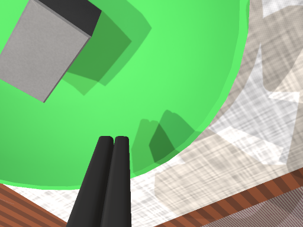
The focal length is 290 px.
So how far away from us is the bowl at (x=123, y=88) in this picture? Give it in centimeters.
Estimated at 14.9cm.
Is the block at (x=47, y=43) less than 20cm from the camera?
Yes
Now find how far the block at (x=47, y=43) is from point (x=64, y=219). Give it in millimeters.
179mm or so.
